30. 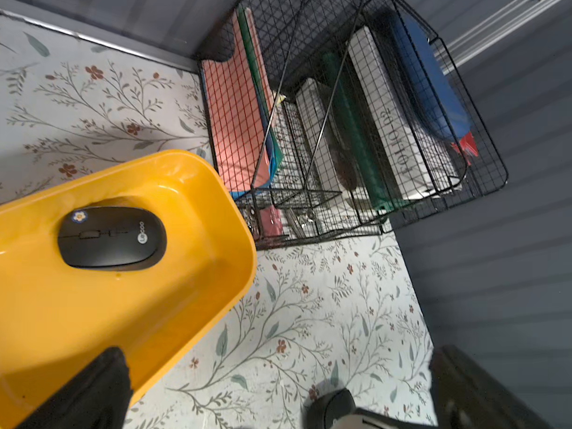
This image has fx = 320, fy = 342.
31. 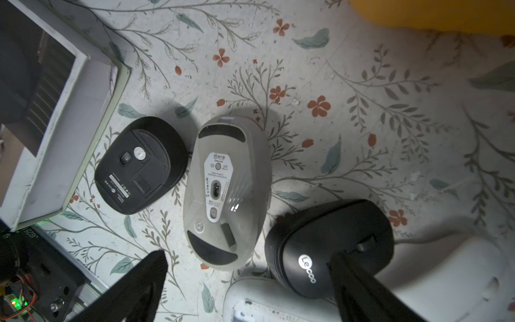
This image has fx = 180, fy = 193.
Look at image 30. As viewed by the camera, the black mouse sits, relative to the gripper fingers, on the left.
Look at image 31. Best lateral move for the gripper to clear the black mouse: left.
